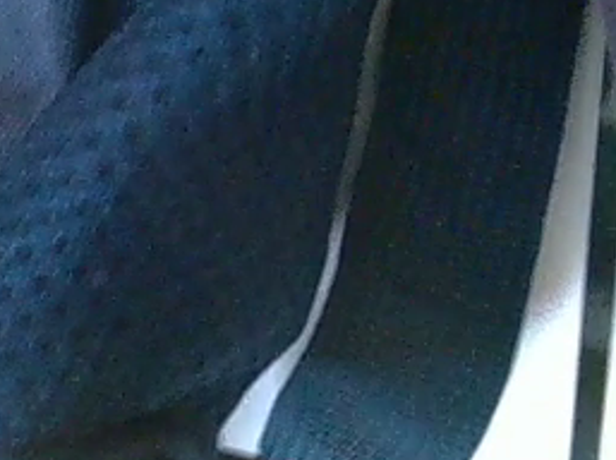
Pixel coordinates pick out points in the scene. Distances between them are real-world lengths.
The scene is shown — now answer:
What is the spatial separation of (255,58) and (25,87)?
0.04 meters

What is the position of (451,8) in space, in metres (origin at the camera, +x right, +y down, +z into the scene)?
(0.019, -0.030, 0.129)

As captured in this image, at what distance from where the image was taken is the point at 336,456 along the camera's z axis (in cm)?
13.4

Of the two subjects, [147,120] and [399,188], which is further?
[399,188]

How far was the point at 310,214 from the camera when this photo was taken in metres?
0.11

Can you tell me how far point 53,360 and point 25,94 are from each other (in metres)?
0.04

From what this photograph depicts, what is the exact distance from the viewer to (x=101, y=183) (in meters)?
0.09

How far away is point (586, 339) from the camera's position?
12.9 centimetres

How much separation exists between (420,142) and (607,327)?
3.3 centimetres

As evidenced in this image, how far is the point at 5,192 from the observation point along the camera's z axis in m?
0.10

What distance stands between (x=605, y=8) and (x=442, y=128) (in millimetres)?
25

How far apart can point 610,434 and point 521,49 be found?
0.165ft

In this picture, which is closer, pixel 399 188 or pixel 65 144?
pixel 65 144

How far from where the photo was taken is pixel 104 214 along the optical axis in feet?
0.30

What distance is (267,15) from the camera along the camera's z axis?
0.10 metres

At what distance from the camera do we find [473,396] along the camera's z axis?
132 mm

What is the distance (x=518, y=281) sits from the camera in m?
0.13

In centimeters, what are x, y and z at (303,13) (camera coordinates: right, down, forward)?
(-0.1, -2.3, 10.0)

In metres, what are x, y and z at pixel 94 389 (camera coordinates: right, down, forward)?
(-0.021, 0.016, 0.094)

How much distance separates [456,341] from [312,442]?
24 millimetres

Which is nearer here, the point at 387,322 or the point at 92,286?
the point at 92,286
